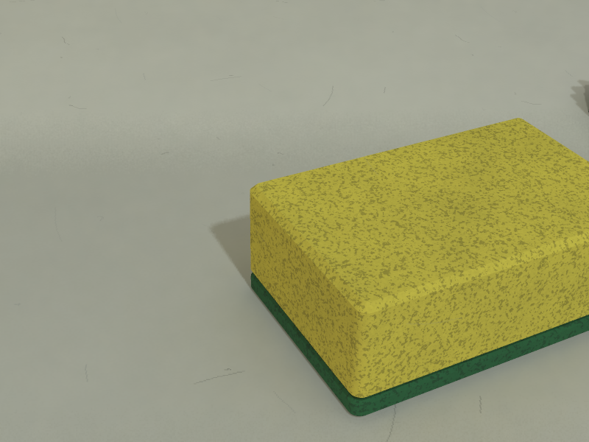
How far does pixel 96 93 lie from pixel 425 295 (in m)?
0.232

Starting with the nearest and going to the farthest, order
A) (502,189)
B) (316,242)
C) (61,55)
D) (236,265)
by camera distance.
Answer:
(316,242) → (502,189) → (236,265) → (61,55)

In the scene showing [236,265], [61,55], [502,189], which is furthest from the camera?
[61,55]

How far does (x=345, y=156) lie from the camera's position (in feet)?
1.238

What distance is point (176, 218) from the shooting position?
337 millimetres

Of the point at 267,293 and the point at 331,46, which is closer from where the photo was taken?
the point at 267,293

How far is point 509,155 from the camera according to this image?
0.984 feet

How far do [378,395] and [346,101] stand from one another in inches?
7.61

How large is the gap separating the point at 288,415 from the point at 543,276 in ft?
0.266

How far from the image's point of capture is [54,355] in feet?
0.903

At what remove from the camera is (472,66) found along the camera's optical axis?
45.3 centimetres

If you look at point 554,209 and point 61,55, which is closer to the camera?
point 554,209

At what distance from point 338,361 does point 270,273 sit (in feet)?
0.137

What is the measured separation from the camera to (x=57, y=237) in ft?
1.070

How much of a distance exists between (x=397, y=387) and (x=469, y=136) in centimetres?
9.6

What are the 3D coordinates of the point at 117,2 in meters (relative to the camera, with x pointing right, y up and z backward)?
(-0.098, 0.121, -0.518)

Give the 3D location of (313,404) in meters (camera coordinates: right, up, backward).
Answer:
(0.005, -0.051, -0.260)

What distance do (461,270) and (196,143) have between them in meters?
0.168

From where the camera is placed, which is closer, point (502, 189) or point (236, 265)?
point (502, 189)

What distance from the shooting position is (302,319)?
27.0 cm

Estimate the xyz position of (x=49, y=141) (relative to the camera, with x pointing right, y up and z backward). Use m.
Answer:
(-0.101, 0.033, -0.384)

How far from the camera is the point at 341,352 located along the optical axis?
0.251m

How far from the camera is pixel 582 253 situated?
0.869ft
